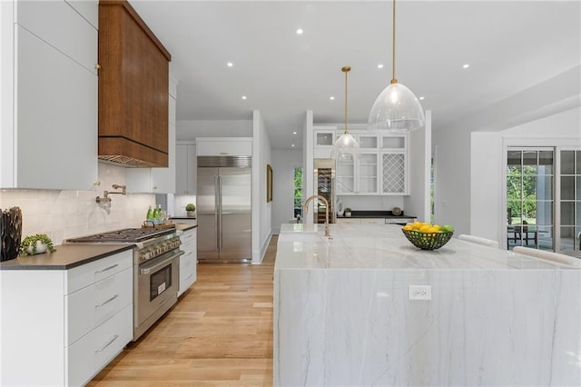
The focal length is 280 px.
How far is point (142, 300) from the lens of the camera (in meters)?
2.48

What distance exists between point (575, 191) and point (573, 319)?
5810 millimetres

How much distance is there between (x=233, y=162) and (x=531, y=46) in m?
4.47

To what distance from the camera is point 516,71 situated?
357 cm

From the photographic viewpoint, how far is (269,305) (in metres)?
3.38

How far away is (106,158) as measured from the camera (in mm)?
2605

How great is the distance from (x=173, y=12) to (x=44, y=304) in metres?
2.41

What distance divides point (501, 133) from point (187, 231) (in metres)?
6.03

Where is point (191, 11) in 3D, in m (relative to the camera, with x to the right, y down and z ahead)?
(-0.85, -1.56, 2.40)

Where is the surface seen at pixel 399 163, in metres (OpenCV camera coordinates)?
(2.30, -0.64, 5.89)

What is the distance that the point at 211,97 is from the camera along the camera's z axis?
453 cm

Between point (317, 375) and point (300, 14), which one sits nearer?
point (317, 375)

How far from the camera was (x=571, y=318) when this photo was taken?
1423 millimetres

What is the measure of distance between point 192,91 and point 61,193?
2.51 m

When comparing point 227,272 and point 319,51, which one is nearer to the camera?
point 319,51

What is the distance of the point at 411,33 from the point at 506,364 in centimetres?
272

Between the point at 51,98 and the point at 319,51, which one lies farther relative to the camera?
the point at 319,51

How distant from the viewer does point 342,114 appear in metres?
5.43

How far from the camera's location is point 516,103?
4.36m

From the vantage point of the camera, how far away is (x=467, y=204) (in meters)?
5.52

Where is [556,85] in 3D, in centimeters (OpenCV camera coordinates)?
(352, -143, 371)

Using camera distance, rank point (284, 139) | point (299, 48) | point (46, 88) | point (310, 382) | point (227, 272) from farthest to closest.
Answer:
point (284, 139)
point (227, 272)
point (299, 48)
point (46, 88)
point (310, 382)

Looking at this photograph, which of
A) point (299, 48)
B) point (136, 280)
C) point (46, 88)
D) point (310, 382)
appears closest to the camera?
point (310, 382)
